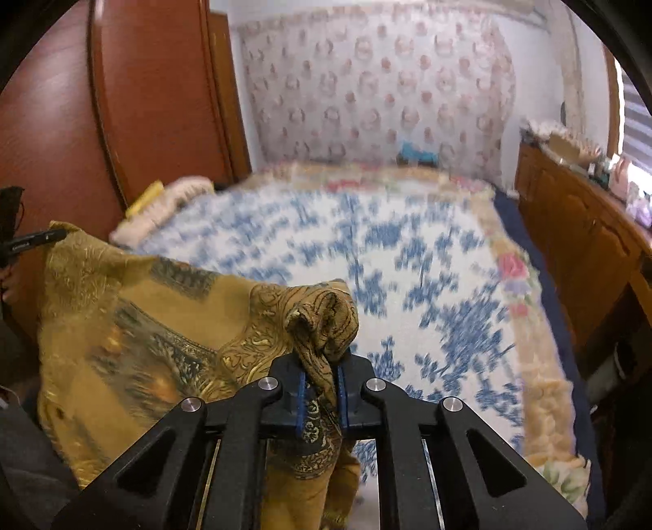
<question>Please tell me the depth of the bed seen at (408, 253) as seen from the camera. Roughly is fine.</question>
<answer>11 in</answer>
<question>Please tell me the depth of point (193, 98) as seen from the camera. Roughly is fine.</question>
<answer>38 in</answer>
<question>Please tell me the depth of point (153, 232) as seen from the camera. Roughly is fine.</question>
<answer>16 in</answer>
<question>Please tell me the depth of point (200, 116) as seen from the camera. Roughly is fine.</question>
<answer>41 in</answer>
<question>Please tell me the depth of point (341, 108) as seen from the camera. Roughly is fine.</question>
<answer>69 in</answer>
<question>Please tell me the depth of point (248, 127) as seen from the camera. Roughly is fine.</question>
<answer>81 in</answer>
